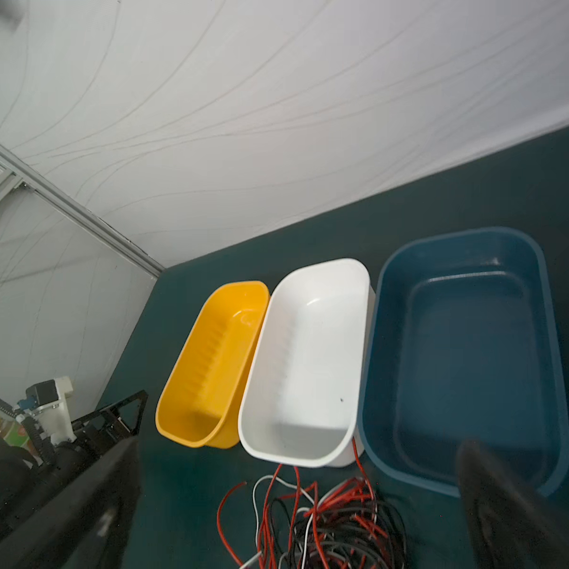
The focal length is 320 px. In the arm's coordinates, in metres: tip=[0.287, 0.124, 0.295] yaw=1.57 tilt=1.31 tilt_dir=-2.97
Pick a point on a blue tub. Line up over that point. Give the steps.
Blue tub: pixel (461, 378)
Where the gripper would land: (485, 555)
Error right in the image ≈ 0.032 m, ignoring height (the point only appears left of the landing spot because of the viewpoint)
Error up in the image ≈ 0.133 m
Image right, in the arm's axes = (cos(yaw), sin(yaw)) = (cos(1.57), sin(1.57)) = (0.001, 1.000)
Image up, in the arm's axes = (-sin(yaw), cos(yaw)) = (-1.000, 0.001)
Move = error right × image right + error up × image up = 0.032 × (0.001, 1.000) + 0.133 × (-1.000, 0.001) = (-0.133, 0.032) m
New position = tip + move = (0.287, 0.124) + (-0.133, 0.032) = (0.154, 0.156) m
Distance to move = √((-0.133)² + 0.032²) = 0.137 m
Lined up before moving (within 0.02 m)? 0.137 ≥ 0.02, so no
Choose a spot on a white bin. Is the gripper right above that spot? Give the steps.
White bin: pixel (300, 401)
Where the gripper would land: (485, 555)
Error right in the image ≈ -0.170 m
Error up in the image ≈ 0.162 m
Image right, in the arm's axes = (cos(yaw), sin(yaw)) = (cos(1.57), sin(1.57)) = (0.001, 1.000)
Image up, in the arm's axes = (-sin(yaw), cos(yaw)) = (-1.000, 0.001)
Move = error right × image right + error up × image up = -0.170 × (0.001, 1.000) + 0.162 × (-1.000, 0.001) = (-0.162, -0.170) m
New position = tip + move = (0.287, 0.124) + (-0.162, -0.170) = (0.125, -0.046) m
Distance to move = √((-0.162)² + (-0.170)²) = 0.235 m
Lined up (within 0.02 m)? 0.235 ≥ 0.02, so no
